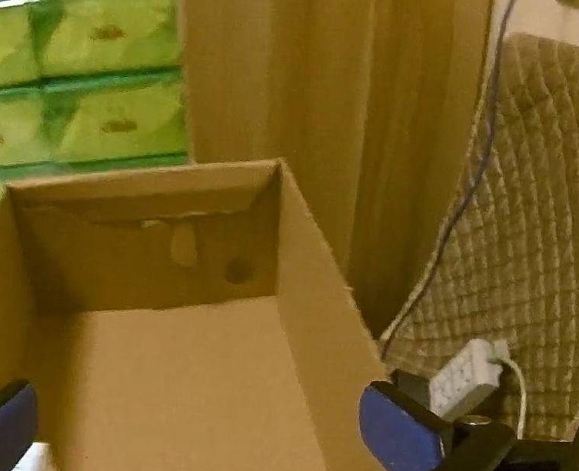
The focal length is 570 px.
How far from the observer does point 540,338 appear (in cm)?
64.8

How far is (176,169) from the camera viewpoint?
1.346 feet

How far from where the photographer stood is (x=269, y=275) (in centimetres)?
47.9

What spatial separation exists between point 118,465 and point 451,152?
0.74m

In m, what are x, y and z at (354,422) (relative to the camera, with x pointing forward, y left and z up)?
(0.293, -0.036, -0.098)

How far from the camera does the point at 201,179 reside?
1.361 feet

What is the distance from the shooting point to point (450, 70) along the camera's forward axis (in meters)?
0.83

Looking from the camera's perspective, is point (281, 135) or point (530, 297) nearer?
point (530, 297)

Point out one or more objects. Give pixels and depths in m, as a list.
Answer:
- quilted chair (576, 211): 0.601 m
- open cardboard box (201, 372): 0.417 m
- power strip (468, 372): 0.701 m

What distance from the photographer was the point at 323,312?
13.53 inches

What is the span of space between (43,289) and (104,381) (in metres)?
0.10

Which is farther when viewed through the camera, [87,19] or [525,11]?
[525,11]

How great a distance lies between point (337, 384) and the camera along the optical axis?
321mm

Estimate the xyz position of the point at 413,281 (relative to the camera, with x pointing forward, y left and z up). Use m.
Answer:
(1.041, -0.229, -0.082)

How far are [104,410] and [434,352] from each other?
2.020 feet

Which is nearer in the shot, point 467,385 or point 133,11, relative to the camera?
point 133,11

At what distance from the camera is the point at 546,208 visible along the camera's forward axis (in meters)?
0.65

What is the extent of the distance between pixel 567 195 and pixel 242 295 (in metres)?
0.40
